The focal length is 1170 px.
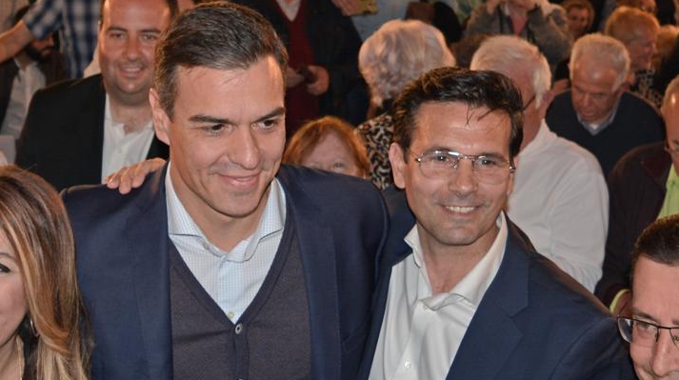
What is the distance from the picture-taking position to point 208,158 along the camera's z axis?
2.42 meters

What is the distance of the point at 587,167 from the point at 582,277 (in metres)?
0.40

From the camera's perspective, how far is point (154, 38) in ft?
12.8

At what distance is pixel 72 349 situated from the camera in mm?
2394

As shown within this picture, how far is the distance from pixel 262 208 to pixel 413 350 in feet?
1.53

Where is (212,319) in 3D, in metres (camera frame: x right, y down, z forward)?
(-0.27, 0.28, 2.49)

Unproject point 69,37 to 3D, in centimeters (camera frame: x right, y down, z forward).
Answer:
(-129, -73, 563)

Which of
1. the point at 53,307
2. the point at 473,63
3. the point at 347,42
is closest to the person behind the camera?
the point at 53,307

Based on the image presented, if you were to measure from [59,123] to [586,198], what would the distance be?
1771mm

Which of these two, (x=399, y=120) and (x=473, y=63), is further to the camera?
(x=473, y=63)

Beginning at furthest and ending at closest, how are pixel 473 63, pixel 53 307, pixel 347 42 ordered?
pixel 347 42, pixel 473 63, pixel 53 307

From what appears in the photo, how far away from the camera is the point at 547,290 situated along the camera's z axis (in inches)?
97.0

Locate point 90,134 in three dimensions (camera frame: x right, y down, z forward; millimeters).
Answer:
(-832, -185, 3916)

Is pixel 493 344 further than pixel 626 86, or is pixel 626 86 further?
pixel 626 86

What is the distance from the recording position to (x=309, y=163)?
415 cm

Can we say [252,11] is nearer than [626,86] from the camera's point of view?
Yes

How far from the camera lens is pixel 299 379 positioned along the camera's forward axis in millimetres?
2556

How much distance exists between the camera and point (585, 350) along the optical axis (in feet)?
7.83

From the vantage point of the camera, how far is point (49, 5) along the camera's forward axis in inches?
220

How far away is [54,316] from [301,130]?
2002mm

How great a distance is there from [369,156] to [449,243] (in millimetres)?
1811

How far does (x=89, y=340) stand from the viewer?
244 cm

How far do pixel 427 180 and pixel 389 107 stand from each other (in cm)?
225
